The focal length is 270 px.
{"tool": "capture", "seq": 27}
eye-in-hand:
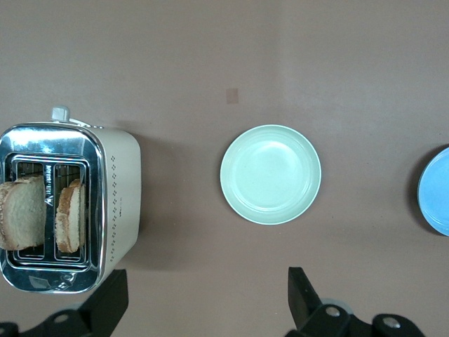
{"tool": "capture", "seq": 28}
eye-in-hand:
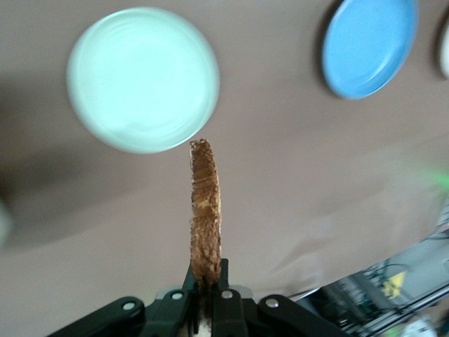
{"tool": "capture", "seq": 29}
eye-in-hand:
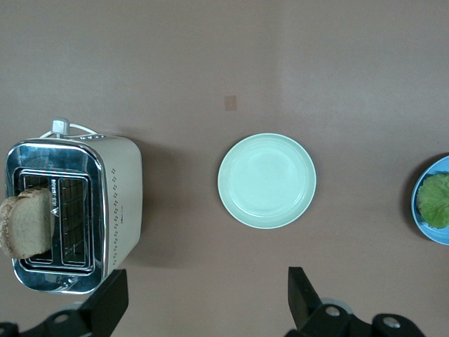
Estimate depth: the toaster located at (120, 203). approximately 0.456 metres
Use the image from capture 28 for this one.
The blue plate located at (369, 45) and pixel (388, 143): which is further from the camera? pixel (388, 143)
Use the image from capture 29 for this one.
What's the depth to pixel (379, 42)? approximately 0.523 metres
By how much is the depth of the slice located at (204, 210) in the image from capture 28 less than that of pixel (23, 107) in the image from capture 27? 0.399 metres
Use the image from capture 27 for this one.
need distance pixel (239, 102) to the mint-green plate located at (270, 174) approximately 0.159 metres
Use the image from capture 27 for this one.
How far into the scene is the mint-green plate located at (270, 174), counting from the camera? approximately 0.553 metres
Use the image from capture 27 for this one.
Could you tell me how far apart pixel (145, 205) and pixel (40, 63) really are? approximately 0.349 metres
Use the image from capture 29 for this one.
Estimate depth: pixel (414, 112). approximately 0.543 metres
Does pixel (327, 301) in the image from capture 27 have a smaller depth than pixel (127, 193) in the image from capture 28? no
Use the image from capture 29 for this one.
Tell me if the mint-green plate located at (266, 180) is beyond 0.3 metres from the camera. yes
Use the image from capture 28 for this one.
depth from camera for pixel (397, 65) approximately 0.536 metres
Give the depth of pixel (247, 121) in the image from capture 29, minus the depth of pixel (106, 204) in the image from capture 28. 0.078 metres
